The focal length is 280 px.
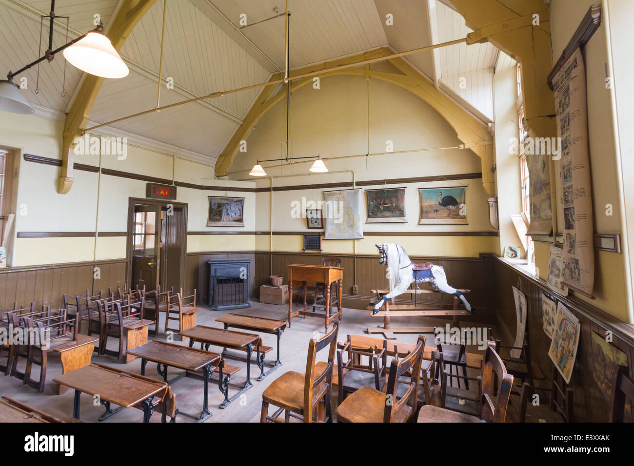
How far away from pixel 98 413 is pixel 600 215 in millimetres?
4441

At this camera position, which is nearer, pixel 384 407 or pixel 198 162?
pixel 384 407

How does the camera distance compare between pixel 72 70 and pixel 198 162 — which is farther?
pixel 198 162

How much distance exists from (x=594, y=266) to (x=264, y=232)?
283 inches

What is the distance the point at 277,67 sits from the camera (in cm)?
721

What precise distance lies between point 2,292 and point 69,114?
3.17m

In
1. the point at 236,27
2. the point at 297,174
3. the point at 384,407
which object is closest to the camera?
the point at 384,407

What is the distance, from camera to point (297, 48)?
254 inches

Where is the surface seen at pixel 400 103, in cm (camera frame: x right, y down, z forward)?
(193, -298, 653)

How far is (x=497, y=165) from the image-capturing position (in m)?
4.84

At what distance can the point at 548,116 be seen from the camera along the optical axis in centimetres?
235

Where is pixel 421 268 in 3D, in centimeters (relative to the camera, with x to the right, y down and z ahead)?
(191, 65, 520)

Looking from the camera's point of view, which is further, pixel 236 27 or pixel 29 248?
pixel 236 27

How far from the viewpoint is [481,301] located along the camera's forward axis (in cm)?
577

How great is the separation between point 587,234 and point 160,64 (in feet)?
18.0

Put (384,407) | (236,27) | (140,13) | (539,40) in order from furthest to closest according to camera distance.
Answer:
(236,27), (140,13), (539,40), (384,407)

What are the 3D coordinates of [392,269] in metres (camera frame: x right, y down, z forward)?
(1.41, 0.69, 5.30)

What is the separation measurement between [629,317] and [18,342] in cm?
562

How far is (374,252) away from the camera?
266 inches

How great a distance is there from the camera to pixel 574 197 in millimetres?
1865

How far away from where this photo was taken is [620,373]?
139 cm

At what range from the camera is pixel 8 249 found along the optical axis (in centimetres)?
455

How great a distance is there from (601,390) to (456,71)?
5.24 m
